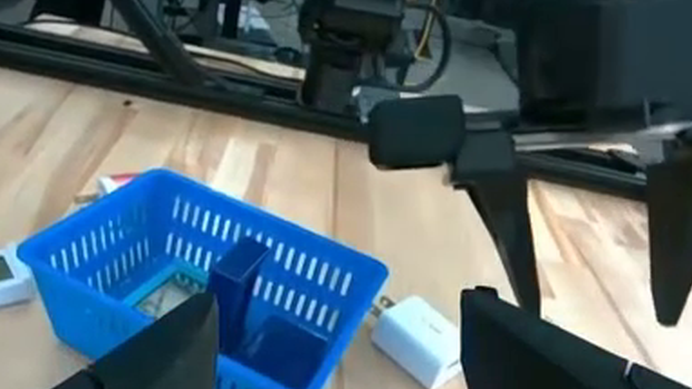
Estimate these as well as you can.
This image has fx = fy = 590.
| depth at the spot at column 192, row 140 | 516mm |
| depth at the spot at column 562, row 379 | 75mm |
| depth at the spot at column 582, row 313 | 430mm |
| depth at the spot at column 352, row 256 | 320mm |
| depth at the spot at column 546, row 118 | 248mm |
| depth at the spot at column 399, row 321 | 334mm |
